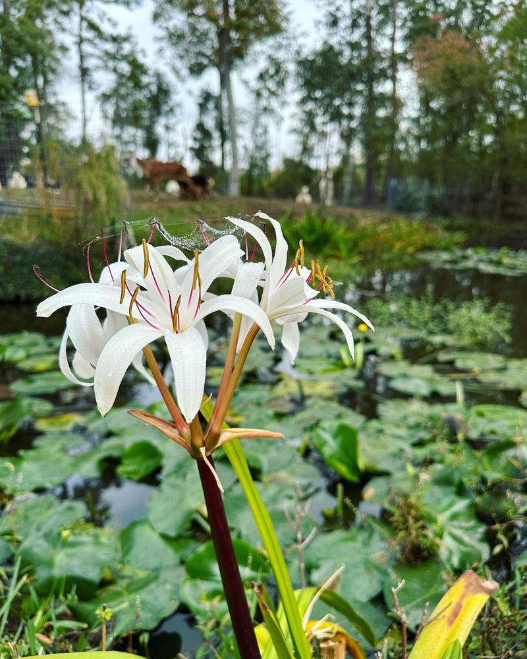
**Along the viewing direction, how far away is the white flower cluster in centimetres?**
45.7 cm.

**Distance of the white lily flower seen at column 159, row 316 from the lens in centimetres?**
45.7 cm.

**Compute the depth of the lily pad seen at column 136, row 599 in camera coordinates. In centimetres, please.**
86.3 cm.

